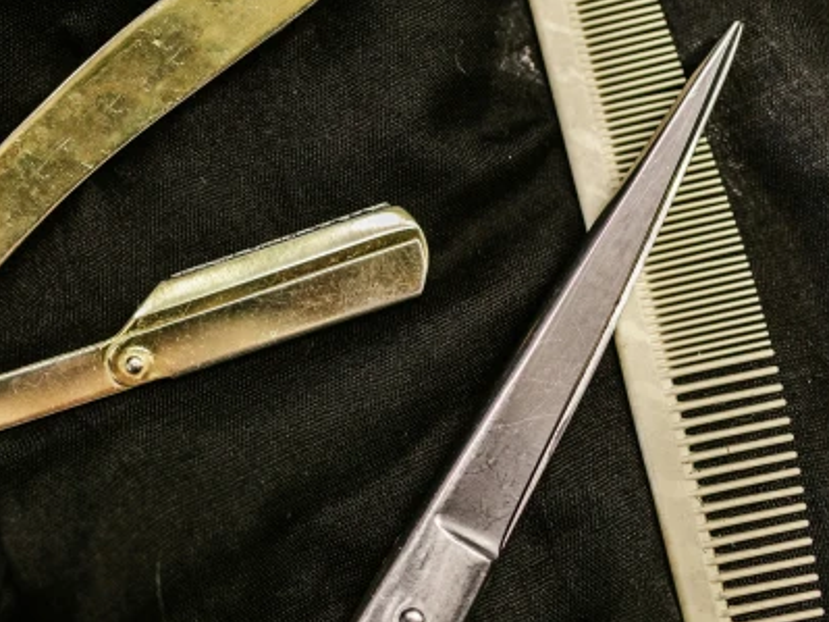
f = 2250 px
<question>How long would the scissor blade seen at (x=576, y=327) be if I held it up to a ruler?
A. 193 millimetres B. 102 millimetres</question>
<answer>B</answer>
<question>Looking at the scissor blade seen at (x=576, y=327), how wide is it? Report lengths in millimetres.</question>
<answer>12 millimetres.</answer>
